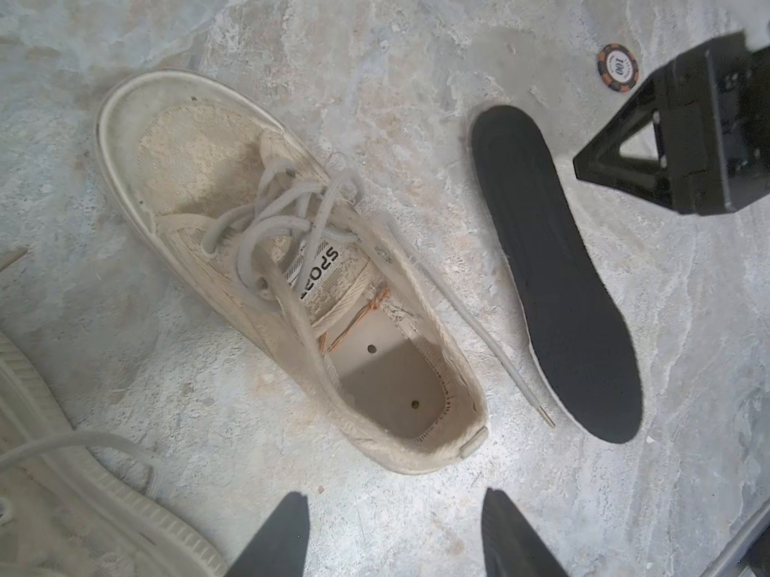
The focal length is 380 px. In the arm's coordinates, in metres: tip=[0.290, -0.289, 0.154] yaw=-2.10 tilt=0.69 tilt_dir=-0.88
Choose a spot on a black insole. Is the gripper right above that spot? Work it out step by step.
Black insole: pixel (578, 330)
Where the gripper would land: (353, 442)
Offset right in the picture: about 0.173 m
Offset up in the picture: about 0.050 m
Picture right, in the arm's axes = (cos(yaw), sin(yaw)) = (cos(-2.10), sin(-2.10)) = (-0.505, -0.863)
Picture up, in the arm's axes = (-sin(yaw), cos(yaw)) = (0.863, -0.505)
Move = offset right * picture right + offset up * picture up = 0.173 * (-0.505, -0.863) + 0.050 * (0.863, -0.505) = (-0.044, -0.175) m
New position = tip + move = (0.290, -0.289) + (-0.044, -0.175) = (0.246, -0.464) m
Distance to move = sqrt((-0.044)^2 + (-0.175)^2) = 0.180 m
Lined up (within 0.02 m)? 0.180 >= 0.02, so no
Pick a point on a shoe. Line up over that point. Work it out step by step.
Shoe: pixel (224, 193)
Where the gripper would land: (353, 442)
Offset right in the picture: about -0.063 m
Offset up in the picture: about 0.112 m
Picture right, in the arm's axes = (cos(yaw), sin(yaw)) = (cos(-2.10), sin(-2.10)) = (-0.505, -0.863)
Picture up, in the arm's axes = (-sin(yaw), cos(yaw)) = (0.863, -0.505)
Move = offset right * picture right + offset up * picture up = -0.063 * (-0.505, -0.863) + 0.112 * (0.863, -0.505) = (0.128, -0.002) m
New position = tip + move = (0.290, -0.289) + (0.128, -0.002) = (0.418, -0.291) m
Distance to move = sqrt(0.128^2 + (-0.002)^2) = 0.128 m
Already lined up (within 0.02 m)? 0.128 >= 0.02, so no
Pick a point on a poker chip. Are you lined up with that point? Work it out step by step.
Poker chip: pixel (619, 69)
Where the gripper would land: (353, 442)
Offset right in the picture: about 0.228 m
Offset up in the picture: about 0.255 m
Picture right, in the arm's axes = (cos(yaw), sin(yaw)) = (cos(-2.10), sin(-2.10)) = (-0.505, -0.863)
Picture up, in the arm's axes = (-sin(yaw), cos(yaw)) = (0.863, -0.505)
Move = offset right * picture right + offset up * picture up = 0.228 * (-0.505, -0.863) + 0.255 * (0.863, -0.505) = (0.105, -0.326) m
New position = tip + move = (0.290, -0.289) + (0.105, -0.326) = (0.395, -0.615) m
Distance to move = sqrt(0.105^2 + (-0.326)^2) = 0.342 m
Lined up (within 0.02 m)? 0.342 >= 0.02, so no
